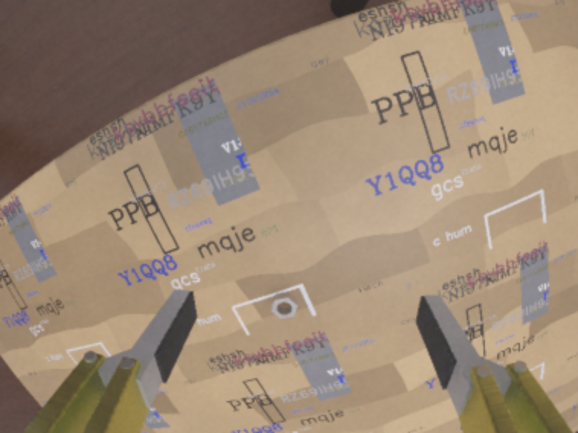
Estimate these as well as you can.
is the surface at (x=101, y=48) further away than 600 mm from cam yes
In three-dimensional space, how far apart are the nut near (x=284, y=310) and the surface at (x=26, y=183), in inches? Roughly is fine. 9 in
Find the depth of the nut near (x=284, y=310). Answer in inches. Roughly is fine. 9 in
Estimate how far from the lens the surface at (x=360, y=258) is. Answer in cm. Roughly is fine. 22 cm
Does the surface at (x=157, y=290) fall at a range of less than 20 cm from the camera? no
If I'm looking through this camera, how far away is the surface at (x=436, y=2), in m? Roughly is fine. 0.17 m
